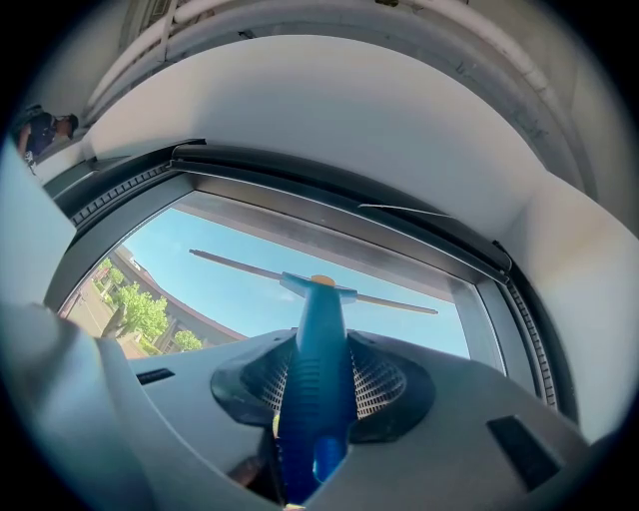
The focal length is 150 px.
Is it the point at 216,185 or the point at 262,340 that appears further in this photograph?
the point at 216,185

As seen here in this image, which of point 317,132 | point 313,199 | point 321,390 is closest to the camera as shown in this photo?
point 321,390

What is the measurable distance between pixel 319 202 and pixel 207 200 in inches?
12.12

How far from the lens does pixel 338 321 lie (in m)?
0.10

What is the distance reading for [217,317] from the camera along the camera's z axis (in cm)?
23.2

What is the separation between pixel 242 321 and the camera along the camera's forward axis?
0.784 ft

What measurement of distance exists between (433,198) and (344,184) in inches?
9.13

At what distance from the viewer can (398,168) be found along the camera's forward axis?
264 mm

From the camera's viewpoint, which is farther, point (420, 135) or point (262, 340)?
point (420, 135)

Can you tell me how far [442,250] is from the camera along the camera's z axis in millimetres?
202

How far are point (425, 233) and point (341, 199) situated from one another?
0.14 meters

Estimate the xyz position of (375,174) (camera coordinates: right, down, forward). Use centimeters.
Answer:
(11.3, -17.7, 28.5)

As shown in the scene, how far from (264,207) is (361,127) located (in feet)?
0.83

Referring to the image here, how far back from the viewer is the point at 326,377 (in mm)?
72

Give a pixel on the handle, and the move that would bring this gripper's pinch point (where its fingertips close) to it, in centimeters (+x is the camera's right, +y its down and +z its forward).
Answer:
(318, 384), offset (0.4, 1.8, -3.8)

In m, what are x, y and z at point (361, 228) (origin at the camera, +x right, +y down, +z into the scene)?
(0.073, -0.054, 0.270)

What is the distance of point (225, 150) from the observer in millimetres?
209

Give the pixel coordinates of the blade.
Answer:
[250, 268]

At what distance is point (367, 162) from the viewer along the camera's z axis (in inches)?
10.74
